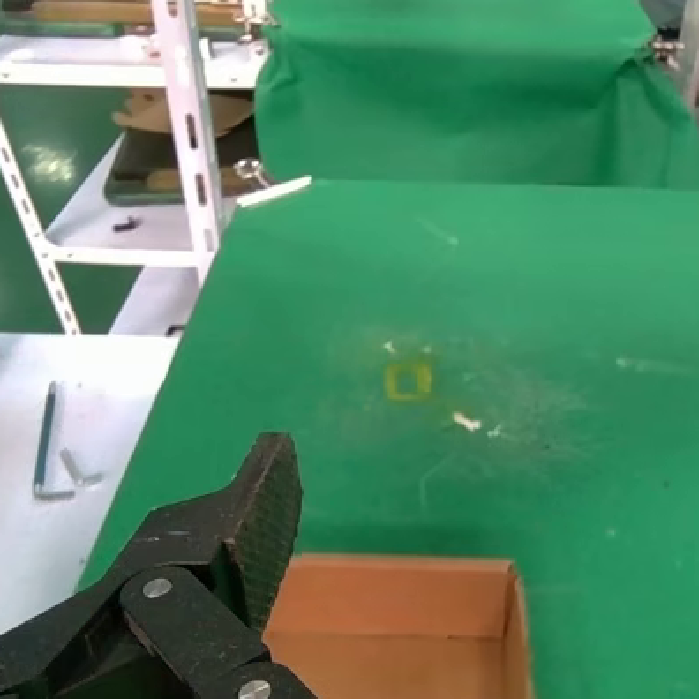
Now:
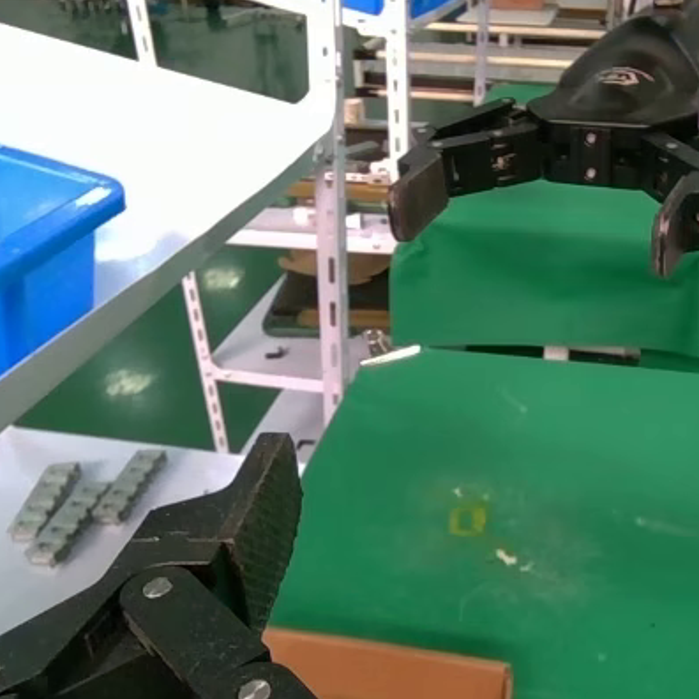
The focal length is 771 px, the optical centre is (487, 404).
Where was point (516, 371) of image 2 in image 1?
[434, 198]
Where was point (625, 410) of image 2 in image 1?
[577, 235]
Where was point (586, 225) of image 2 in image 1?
[486, 35]
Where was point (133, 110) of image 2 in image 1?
out of view
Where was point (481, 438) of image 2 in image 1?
[408, 280]
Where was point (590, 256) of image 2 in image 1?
[493, 74]
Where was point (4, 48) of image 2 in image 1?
out of view
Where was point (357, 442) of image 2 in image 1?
[248, 297]
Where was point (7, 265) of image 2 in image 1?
out of view
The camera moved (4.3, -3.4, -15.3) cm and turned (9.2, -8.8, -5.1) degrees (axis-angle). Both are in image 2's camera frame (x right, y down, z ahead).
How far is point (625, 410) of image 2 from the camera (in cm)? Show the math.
In image 1: (577, 235)
Lens distortion: small
Without the rotation = (577, 235) rotated by (-9.2, 8.8, 5.1) degrees = (707, 372)
Disparity in x = 707 - 625 = 82 px
Pixels from centre = 707 - 487 = 220 px
Depth = (focal length * move right - pixels from centre * move ahead) / disparity = (771 * 4.3 - 220 * (-15.3)) / 82 = (3315.3 - (-3366)) / 82 = 6681.3 / 82 = 81.5 cm
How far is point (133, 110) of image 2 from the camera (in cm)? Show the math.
In image 1: out of view, so can't triangulate
Depth: about 60.8 cm
